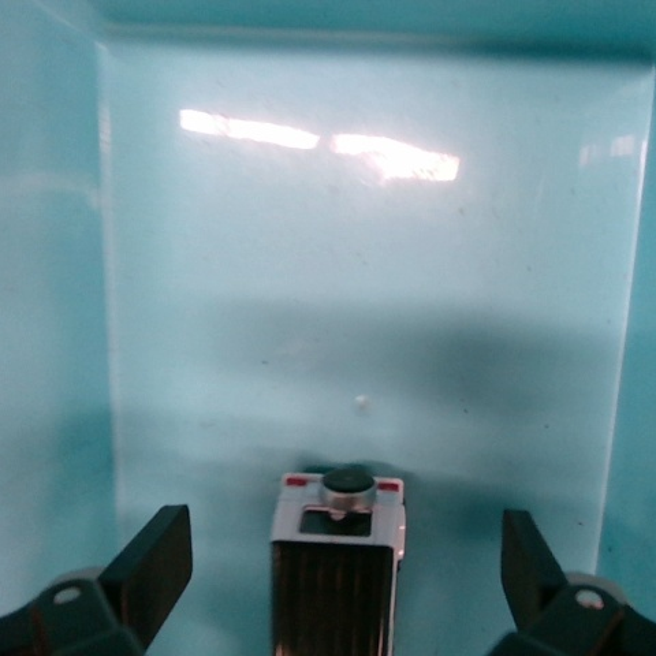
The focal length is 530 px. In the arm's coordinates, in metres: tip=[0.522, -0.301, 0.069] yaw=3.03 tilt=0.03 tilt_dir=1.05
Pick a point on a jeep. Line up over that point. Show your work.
Jeep: pixel (339, 563)
Spot straight below the gripper: (361, 448)
Error right in the image ≈ -0.005 m
Error up in the image ≈ -0.024 m
Image right, in the arm's axes = (cos(yaw), sin(yaw)) = (cos(3.03), sin(3.03)) = (-0.994, 0.111)
Image up, in the arm's axes = (-sin(yaw), cos(yaw)) = (-0.111, -0.994)
Move = error right * image right + error up * image up = -0.005 * (-0.994, 0.111) + (-0.024) * (-0.111, -0.994) = (0.008, 0.023) m
Goal = tip + move = (0.522, -0.301) + (0.008, 0.023) = (0.530, -0.278) m
Distance to move = sqrt(0.008^2 + 0.023^2) = 0.024 m
Lined up already (within 0.02 m)? 0.024 >= 0.02, so no
